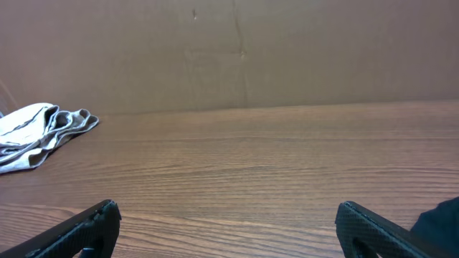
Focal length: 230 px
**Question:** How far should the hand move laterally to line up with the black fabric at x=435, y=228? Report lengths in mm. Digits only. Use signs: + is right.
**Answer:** 229

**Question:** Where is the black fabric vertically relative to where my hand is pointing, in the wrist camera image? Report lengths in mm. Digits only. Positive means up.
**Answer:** -135

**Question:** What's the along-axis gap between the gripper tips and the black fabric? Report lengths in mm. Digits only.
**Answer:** 116

